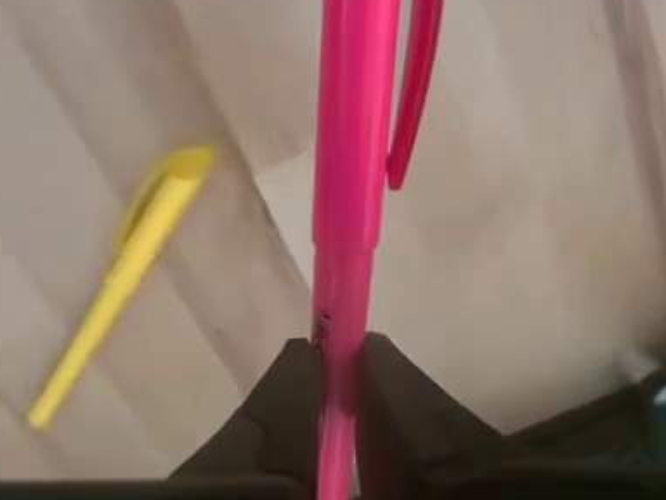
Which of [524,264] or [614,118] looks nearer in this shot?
[614,118]

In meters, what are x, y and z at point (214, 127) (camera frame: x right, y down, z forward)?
(-0.042, -0.042, 0.193)

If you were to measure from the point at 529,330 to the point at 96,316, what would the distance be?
182 mm

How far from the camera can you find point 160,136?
19.1cm

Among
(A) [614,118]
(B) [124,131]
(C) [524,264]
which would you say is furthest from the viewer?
(C) [524,264]

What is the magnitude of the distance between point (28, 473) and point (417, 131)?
0.742 feet

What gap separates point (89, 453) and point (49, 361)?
53mm

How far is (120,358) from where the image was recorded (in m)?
0.225

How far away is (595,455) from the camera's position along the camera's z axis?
0.872ft

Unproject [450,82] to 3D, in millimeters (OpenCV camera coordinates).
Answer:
(40, -58, 201)

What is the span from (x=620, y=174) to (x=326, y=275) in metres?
0.174

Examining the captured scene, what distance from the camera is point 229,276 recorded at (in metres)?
0.218

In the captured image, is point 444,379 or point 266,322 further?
point 444,379

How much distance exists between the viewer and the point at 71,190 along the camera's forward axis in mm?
193

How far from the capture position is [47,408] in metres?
0.219

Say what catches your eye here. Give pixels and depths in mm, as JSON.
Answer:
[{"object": "pink marker", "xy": [356, 176], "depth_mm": 89}]

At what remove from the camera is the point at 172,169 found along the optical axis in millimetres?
190

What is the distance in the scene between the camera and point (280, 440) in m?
0.065
